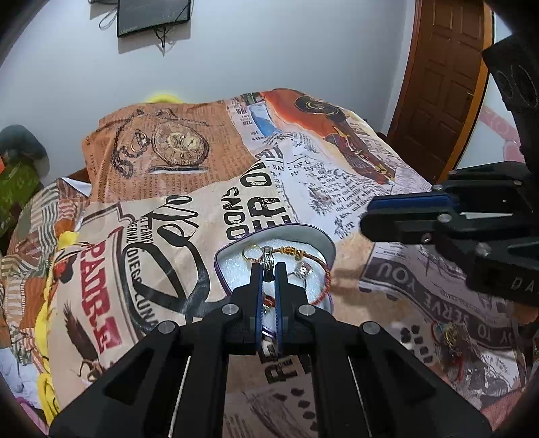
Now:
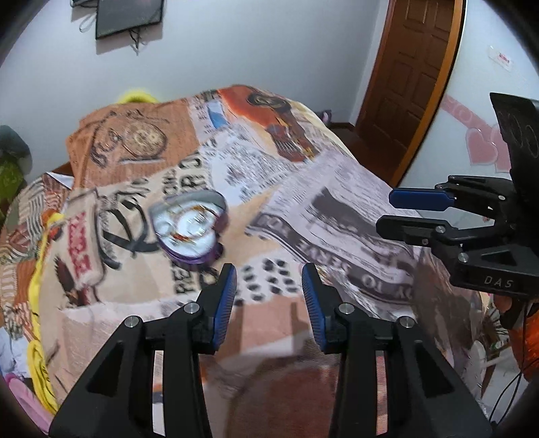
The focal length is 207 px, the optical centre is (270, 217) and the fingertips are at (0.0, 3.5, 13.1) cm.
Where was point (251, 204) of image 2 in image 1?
[355, 243]
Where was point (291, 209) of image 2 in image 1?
[408, 251]
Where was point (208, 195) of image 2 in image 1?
[301, 232]
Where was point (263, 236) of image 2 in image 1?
[391, 294]
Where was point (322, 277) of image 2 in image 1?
[448, 335]
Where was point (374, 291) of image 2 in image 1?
[486, 340]
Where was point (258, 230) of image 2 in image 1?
[379, 284]
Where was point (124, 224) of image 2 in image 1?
[167, 270]
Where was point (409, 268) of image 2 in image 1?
[504, 309]
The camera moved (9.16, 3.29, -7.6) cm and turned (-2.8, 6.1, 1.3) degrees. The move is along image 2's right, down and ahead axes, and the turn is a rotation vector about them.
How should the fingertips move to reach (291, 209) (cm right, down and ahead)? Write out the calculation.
In image 1: (408, 251)
Lens distortion: too large to triangulate
Depth ≈ 25.8 cm
Right of the camera = (x − centre x) × depth / focal length = (291 − 270) × 25.8 / 207 = 2.6 cm
Down from the camera = (y − centre y) × depth / focal length = (209 − 217) × 25.8 / 207 = -1.0 cm
From the fingertips = (right, down, depth) − fingertips = (2.6, -1.0, 25.8) − (0.0, 3.5, 13.1) = (2.6, -4.5, 12.7) cm
Would the fingertips close on that exact spot? no
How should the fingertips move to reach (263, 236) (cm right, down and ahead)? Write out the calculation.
In image 1: (391, 294)
Lens distortion: too large to triangulate
Depth ≈ 22.6 cm
Right of the camera = (x − centre x) × depth / focal length = (263 − 270) × 22.6 / 207 = -0.8 cm
Down from the camera = (y − centre y) × depth / focal length = (236 − 217) × 22.6 / 207 = 2.1 cm
From the fingertips = (right, down, depth) − fingertips = (-0.8, 2.1, 22.6) − (0.0, 3.5, 13.1) = (-0.8, -1.4, 9.5) cm
Would the fingertips close on that exact spot? no
